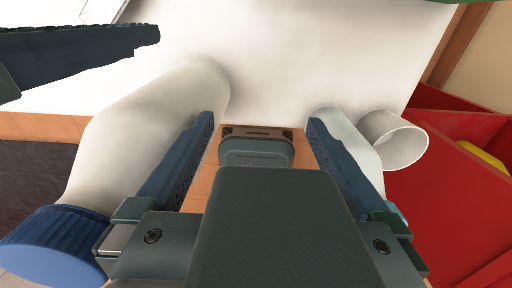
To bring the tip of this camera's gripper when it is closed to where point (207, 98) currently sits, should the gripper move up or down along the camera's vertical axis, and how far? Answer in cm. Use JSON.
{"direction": "up", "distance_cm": 2.9}

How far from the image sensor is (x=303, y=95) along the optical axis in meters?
0.307

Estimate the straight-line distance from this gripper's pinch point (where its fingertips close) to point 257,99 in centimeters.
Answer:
15.4

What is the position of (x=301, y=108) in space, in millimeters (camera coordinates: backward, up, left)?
(-320, 59, -76)

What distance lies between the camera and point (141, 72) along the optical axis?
11.44 inches

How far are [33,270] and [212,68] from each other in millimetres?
237

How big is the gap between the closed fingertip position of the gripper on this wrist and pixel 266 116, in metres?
0.164

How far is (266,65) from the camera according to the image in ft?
0.928

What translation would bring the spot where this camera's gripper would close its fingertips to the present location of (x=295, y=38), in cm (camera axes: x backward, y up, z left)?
(-9.6, 12.7, -5.0)

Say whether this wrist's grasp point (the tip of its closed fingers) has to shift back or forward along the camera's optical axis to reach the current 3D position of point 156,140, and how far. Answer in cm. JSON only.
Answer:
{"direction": "back", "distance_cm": 4.1}

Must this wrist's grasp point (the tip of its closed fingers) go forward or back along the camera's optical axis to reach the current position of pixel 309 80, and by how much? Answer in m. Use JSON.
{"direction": "forward", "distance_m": 0.127}

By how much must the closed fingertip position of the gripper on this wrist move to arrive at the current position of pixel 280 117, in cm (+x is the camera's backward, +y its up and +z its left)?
(-16.2, 2.7, -3.8)

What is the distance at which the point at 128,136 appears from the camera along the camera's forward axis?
4.71 inches

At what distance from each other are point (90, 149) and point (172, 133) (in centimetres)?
4.6

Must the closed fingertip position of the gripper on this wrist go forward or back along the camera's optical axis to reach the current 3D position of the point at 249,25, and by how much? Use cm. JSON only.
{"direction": "forward", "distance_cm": 8.8}

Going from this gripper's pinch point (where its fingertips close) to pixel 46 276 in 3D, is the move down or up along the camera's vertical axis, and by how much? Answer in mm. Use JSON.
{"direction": "down", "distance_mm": 81}

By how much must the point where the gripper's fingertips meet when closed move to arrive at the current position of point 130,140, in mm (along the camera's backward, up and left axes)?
(49, -16, 82)

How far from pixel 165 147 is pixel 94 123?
0.049m

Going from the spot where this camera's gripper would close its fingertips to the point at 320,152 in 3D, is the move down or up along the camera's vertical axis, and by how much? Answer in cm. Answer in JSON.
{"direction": "down", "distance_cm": 2.4}

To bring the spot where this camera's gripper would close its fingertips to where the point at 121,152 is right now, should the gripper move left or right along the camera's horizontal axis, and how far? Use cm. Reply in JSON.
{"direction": "left", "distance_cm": 8.5}
